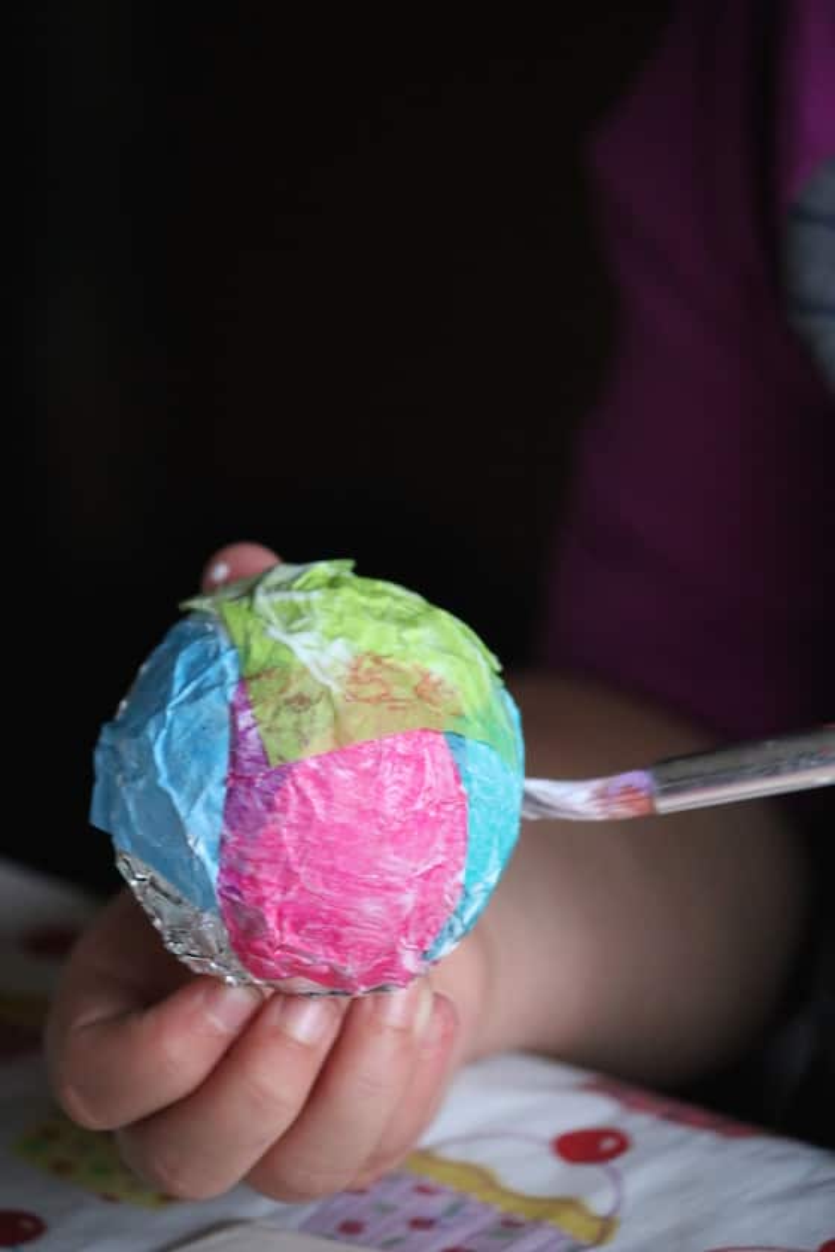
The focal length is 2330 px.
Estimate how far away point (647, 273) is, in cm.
54.9
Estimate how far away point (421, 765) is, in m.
0.352
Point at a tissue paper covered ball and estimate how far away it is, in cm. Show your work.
Position in the image: (312, 781)
Edge pixels: (225, 978), (401, 587)
Apparent span = √((401 - 225)² + (978 - 587)²) = 429 px
Real span ≈ 6.5 cm
Distance = focal length · real span / apparent span = 2330 · 6.5 / 429 = 35.3 cm
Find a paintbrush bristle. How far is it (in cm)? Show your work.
Position in the image: (589, 798)
Edge pixels: (522, 801), (652, 795)
Apparent span = √((652 - 522)² + (801 - 795)²) = 130 px
Real span ≈ 2.1 cm
Distance = focal length · real span / apparent span = 2330 · 2.1 / 130 = 37.6 cm
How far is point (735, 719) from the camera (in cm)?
55.5
